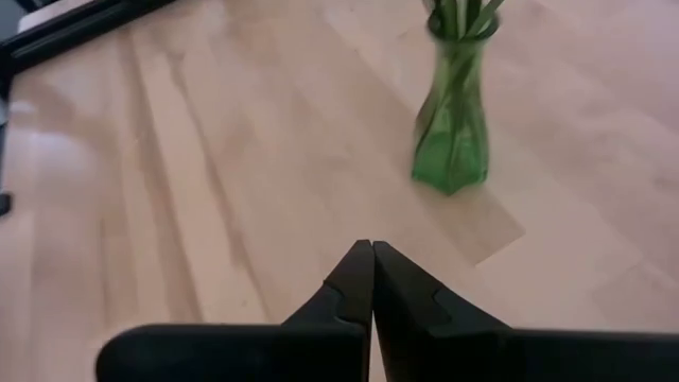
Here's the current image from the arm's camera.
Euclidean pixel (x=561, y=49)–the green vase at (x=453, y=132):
184 mm.
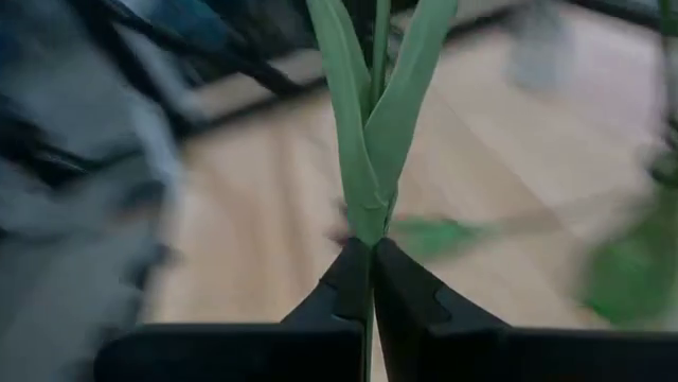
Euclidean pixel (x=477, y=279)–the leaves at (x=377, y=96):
235 mm.
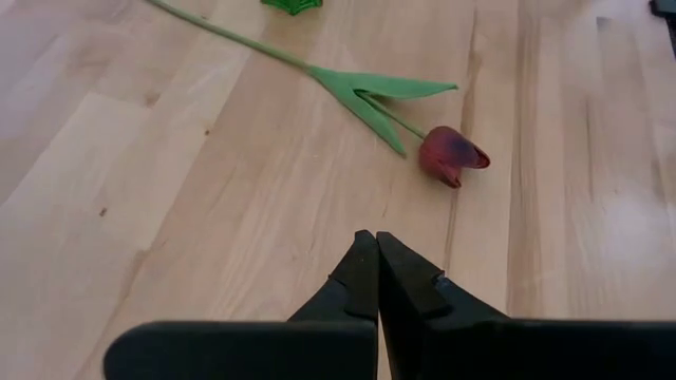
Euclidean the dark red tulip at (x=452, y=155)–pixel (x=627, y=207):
170 mm.
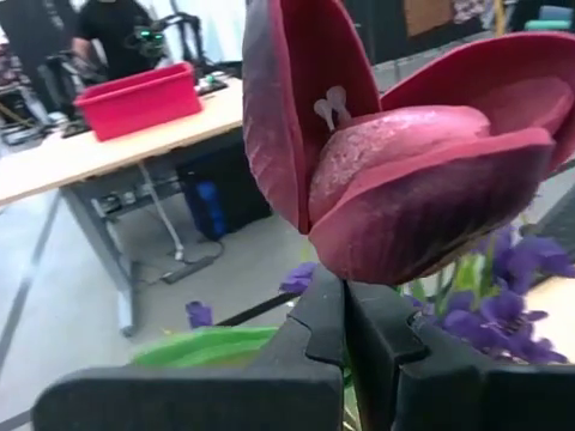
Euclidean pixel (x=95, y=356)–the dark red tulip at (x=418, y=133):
2230 mm.
